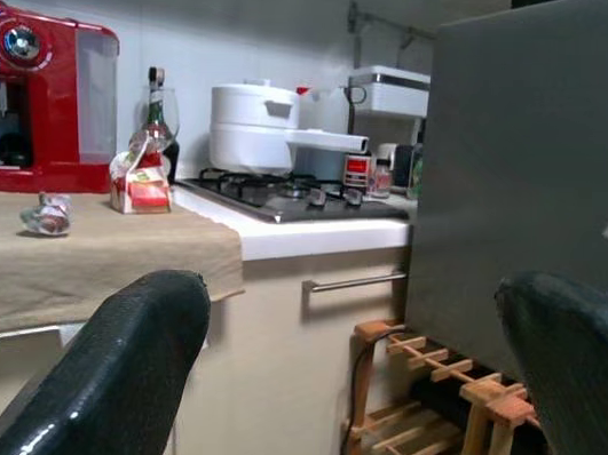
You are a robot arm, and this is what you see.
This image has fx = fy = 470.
**What is the depth value of the spot at pixel <56, 77>?**
75.0 centimetres

**Looking at this photo, is the spot at pixel <368, 194> farther from the camera than the spot at pixel <105, 236>? Yes or no?**
Yes

**What depth does the camera see the spot at pixel <73, 353> at?**
6.4 centimetres

**How far away from the viewer does the spot at pixel <599, 399> sit?**
6.7 centimetres

**Give me the range from the camera to the spot at pixel <149, 354>.**
7.1 centimetres

**Q: distance between the spot at pixel <599, 399> and the spot at pixel <267, 49>?**
122.9 centimetres

